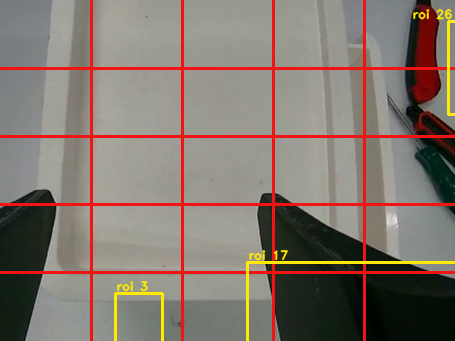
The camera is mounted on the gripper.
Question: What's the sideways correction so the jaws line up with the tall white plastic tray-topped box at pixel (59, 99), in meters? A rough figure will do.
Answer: left 0.06

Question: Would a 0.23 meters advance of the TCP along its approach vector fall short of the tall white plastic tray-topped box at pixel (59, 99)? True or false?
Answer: False.

